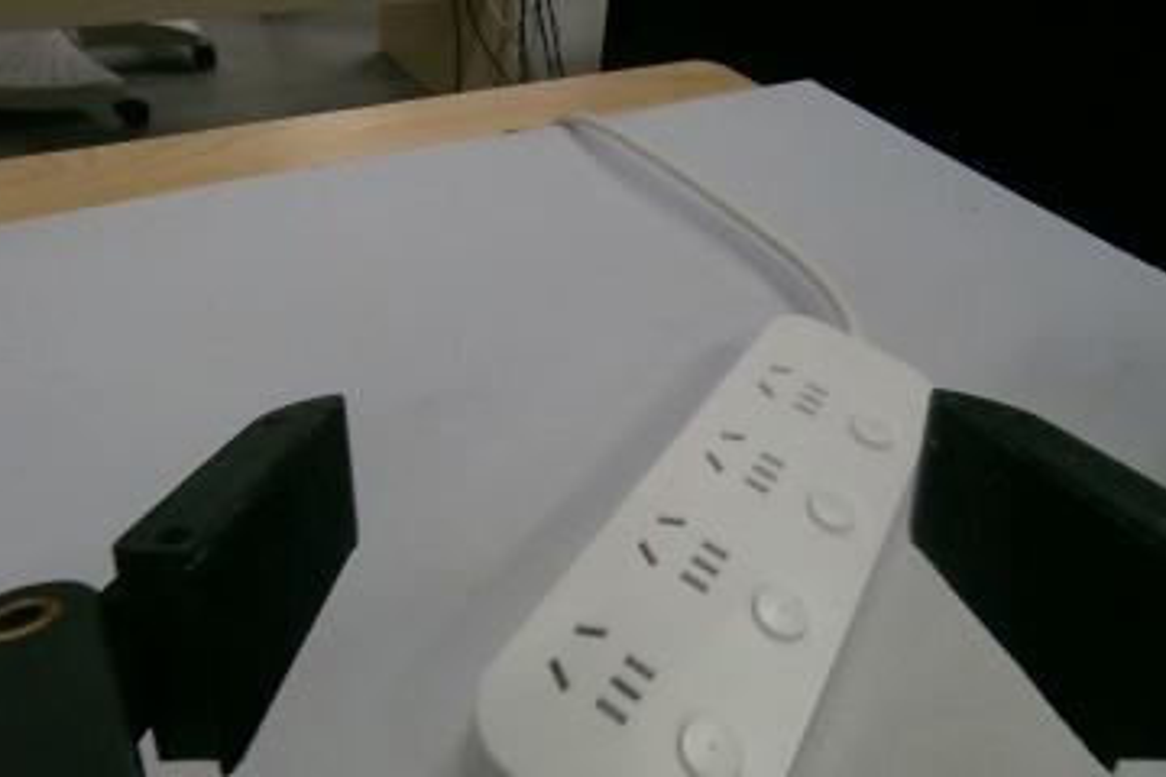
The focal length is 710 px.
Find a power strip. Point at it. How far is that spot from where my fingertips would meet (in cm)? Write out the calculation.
Where the fingertips would meet: at (617, 435), depth ≈ 11.4 cm
Power strip: at (659, 671), depth ≈ 16.4 cm
Forward = object depth − fingertip depth = 16.4 − 11.4 = 5.0 cm
Right of the fingertips ≈ 1.4 cm
Down from the fingertips ≈ 5.9 cm
Total distance = √(forward² + right² + down²) = √(5.0² + 1.4² + 5.9²) = 7.9 cm
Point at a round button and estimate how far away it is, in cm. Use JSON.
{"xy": [778, 607], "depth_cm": 18.0}
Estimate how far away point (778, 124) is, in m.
0.472
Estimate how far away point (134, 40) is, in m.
1.644
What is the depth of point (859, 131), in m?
0.485
